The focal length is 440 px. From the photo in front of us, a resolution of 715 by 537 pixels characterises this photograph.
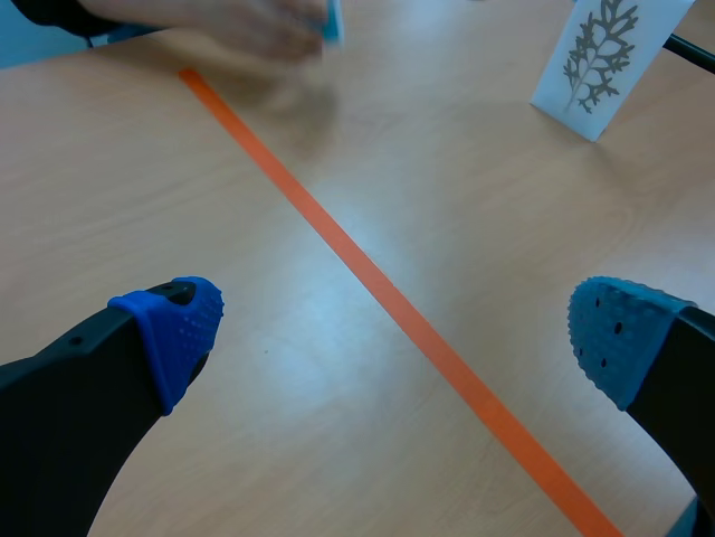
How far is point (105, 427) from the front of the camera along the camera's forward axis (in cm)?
7.7

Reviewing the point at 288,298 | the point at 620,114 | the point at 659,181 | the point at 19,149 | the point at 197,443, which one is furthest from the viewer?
the point at 620,114

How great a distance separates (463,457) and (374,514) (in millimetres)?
67

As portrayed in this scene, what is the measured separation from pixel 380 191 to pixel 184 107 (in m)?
0.233

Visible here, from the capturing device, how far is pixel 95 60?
19.53 inches

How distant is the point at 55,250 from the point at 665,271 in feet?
1.688

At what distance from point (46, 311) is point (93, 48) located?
14.21 inches

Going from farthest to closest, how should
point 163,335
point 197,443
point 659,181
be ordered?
1. point 659,181
2. point 197,443
3. point 163,335

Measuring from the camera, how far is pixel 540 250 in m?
0.387

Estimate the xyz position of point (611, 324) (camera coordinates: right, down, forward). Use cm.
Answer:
(5.4, 1.0, 9.5)

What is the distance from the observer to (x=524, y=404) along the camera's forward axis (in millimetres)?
305

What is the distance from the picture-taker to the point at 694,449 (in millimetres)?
79

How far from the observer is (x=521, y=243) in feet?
1.277

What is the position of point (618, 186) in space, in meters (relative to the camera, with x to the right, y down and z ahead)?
(0.262, -0.093, 0.443)

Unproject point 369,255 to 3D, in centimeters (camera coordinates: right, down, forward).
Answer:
(0.7, -1.8, 36.8)

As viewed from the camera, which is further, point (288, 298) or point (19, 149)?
point (19, 149)

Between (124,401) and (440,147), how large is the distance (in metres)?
0.426

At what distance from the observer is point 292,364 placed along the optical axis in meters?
0.309

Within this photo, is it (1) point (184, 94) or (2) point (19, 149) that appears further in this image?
(1) point (184, 94)

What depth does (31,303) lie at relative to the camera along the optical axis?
0.319 meters

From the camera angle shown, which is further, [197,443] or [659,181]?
[659,181]

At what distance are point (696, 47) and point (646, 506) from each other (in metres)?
0.669

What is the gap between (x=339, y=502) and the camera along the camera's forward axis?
26.1 cm
